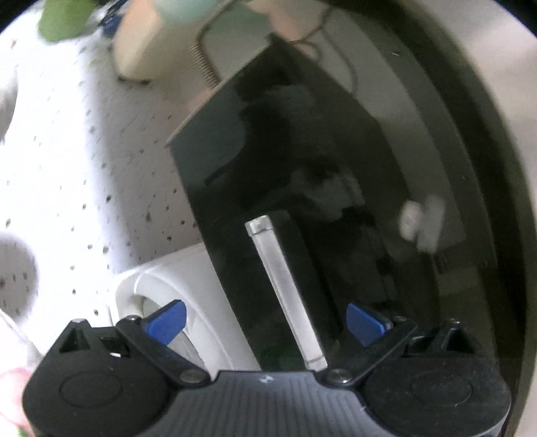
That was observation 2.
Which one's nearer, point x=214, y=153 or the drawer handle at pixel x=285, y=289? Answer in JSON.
{"estimate": "drawer handle at pixel x=285, y=289"}

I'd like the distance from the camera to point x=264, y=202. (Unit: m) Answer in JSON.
{"estimate_m": 0.229}

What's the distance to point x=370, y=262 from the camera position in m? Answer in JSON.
{"estimate_m": 0.190}

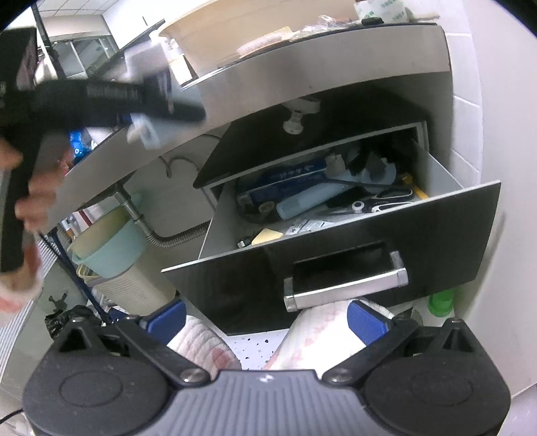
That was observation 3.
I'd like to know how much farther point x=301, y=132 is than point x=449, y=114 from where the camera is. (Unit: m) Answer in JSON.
{"estimate_m": 0.147}

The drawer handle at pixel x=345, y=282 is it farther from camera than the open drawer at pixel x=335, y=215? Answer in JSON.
{"estimate": false}

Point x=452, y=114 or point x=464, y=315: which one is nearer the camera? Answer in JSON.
{"estimate": "point x=452, y=114"}

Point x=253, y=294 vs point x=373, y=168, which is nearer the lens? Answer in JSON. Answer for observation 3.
{"estimate": "point x=253, y=294"}

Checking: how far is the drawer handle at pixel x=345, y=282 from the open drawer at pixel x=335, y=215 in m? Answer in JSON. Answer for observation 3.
{"estimate_m": 0.229}

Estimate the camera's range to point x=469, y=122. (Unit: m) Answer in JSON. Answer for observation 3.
{"estimate_m": 0.243}

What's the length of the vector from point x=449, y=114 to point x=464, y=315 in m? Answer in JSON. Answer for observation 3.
{"estimate_m": 0.390}

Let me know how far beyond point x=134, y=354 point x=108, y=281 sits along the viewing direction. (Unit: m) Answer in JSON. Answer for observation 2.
{"estimate_m": 0.477}

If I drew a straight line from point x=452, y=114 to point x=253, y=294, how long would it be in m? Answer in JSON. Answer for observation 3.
{"estimate_m": 0.420}

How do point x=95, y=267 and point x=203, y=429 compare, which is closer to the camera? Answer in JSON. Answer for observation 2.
{"estimate": "point x=203, y=429"}

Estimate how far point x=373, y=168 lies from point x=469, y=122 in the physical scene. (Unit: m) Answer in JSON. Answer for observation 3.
{"estimate_m": 0.211}

